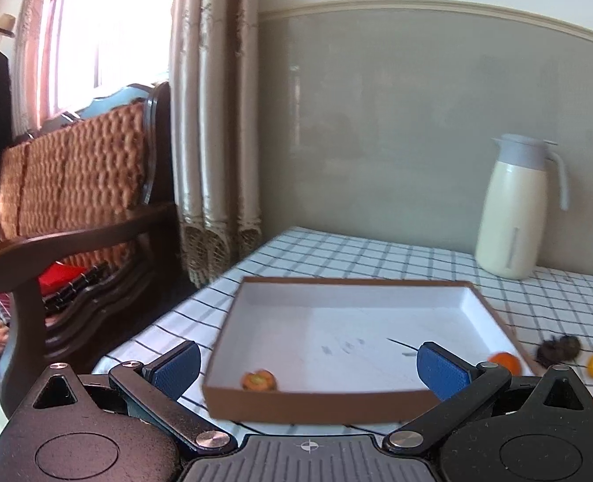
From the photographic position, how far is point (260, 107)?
2.497 feet

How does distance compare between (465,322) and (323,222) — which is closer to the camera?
(465,322)

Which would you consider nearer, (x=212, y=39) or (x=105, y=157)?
(x=212, y=39)

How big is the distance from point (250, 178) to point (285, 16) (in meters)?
0.417

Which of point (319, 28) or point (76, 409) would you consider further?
point (319, 28)

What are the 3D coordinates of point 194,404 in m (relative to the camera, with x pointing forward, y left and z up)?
(0.283, 0.101, -0.157)

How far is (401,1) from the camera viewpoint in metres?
0.555

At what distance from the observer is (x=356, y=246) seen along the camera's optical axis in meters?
0.680

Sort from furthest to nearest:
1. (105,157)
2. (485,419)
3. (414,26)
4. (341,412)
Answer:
(105,157)
(414,26)
(341,412)
(485,419)

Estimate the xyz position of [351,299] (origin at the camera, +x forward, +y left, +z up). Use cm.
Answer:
(44.3, -7.6, -8.0)

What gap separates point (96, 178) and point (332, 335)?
2.751 feet

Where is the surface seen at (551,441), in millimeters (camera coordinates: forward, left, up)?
(44, -54, -42)

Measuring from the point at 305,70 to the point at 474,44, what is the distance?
0.383m

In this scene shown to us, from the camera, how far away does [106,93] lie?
2.985 feet

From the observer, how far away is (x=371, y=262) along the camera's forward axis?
602 millimetres

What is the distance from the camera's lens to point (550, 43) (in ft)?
1.456

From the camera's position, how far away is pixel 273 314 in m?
0.430

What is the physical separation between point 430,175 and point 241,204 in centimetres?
42.8

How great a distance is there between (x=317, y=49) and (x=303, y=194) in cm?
35.1

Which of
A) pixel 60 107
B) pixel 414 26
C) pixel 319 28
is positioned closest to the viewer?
pixel 414 26

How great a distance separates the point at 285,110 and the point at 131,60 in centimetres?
78.4

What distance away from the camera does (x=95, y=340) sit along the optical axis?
0.616 m

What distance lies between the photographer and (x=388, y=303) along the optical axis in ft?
1.448
